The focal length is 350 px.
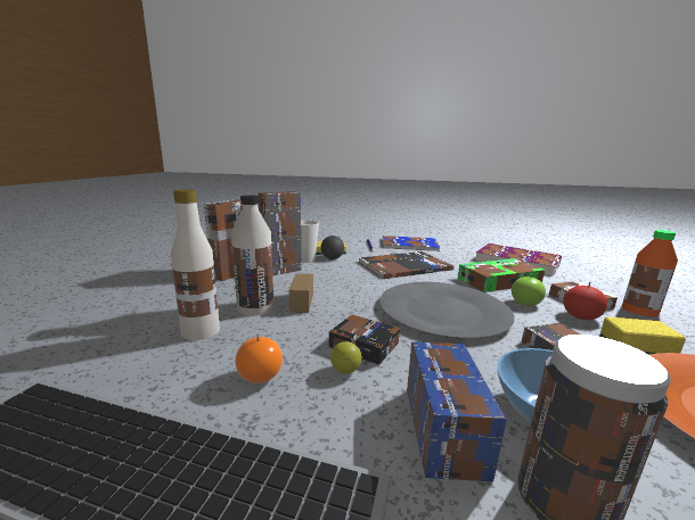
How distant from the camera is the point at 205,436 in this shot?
0.339 meters

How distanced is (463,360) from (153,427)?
0.335 meters

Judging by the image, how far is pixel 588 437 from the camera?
24.6 centimetres

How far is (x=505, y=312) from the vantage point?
2.125 feet

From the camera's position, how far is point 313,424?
38.2cm

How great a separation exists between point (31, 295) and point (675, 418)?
3.443 feet

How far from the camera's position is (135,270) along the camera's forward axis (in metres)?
0.840

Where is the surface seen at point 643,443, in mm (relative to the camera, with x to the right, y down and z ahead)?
(202, 126, 239)

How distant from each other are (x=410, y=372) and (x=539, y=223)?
1.449 meters

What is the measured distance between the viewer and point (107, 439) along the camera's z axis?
331 mm

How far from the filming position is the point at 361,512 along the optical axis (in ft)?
0.896

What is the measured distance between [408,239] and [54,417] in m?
0.993

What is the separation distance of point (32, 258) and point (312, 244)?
744 millimetres

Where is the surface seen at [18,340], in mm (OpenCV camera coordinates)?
(-508, 125, 522)

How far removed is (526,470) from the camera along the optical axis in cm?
29.7

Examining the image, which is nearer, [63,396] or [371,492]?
[371,492]

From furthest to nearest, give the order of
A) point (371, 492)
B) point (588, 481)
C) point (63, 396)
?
point (63, 396) → point (371, 492) → point (588, 481)

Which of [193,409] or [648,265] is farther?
[648,265]

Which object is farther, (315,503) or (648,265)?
(648,265)

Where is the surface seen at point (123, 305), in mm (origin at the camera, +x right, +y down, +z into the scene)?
(-429, 88, 651)

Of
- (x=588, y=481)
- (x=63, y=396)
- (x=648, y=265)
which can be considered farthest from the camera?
(x=648, y=265)

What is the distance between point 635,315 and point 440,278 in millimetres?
378

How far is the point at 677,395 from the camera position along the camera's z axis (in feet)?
1.463
